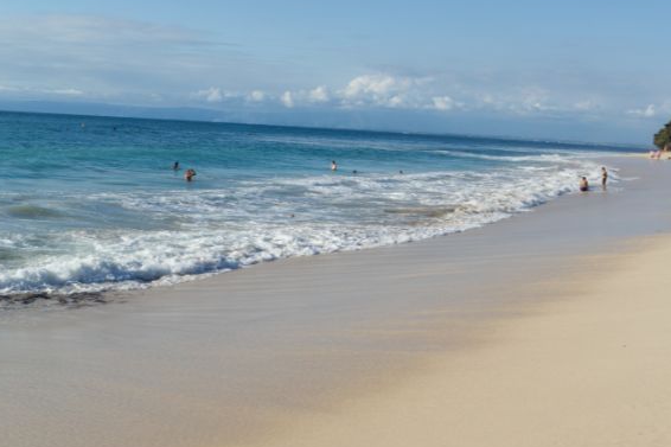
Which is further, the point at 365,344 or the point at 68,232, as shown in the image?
the point at 68,232

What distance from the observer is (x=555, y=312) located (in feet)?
28.9

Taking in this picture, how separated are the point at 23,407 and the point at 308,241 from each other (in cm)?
962

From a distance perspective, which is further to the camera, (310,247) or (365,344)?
(310,247)

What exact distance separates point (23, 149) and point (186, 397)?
43087 millimetres

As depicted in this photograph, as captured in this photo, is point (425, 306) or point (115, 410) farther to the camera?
point (425, 306)

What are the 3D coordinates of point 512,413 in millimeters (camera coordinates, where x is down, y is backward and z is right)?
(1417, -5434, 1339)

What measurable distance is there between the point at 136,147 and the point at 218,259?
46.3 m

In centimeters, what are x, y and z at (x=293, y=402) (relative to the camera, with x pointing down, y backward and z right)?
(144, -602, -32)

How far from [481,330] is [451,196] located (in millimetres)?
19651

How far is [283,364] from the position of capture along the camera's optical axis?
709cm

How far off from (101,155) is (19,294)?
3486 cm

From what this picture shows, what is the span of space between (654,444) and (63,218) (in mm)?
15487

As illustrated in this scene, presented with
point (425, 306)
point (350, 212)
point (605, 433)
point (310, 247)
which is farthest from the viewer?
point (350, 212)

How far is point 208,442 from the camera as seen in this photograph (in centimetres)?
530

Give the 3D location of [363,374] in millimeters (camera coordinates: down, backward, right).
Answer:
(1365, -6717, 273)

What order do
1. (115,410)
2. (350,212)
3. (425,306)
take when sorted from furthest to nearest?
(350,212)
(425,306)
(115,410)

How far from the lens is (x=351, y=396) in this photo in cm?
612

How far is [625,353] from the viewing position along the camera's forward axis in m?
6.69

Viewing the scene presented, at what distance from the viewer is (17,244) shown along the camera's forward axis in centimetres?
1384

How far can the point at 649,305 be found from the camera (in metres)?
8.76

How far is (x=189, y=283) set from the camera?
11.4m

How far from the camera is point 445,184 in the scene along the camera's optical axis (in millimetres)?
33684
